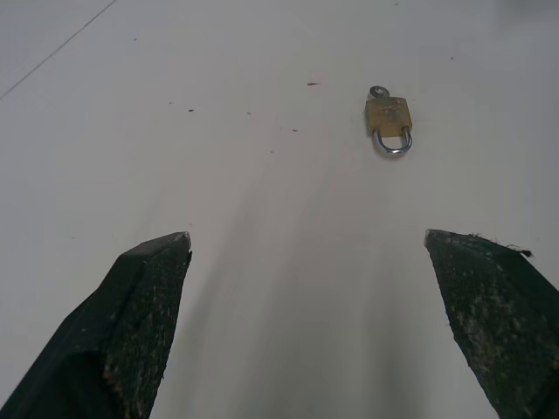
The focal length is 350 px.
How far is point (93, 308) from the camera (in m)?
0.063
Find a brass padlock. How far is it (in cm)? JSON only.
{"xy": [387, 113], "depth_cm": 19.7}
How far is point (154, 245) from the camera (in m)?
0.085
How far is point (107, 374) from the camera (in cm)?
5.7
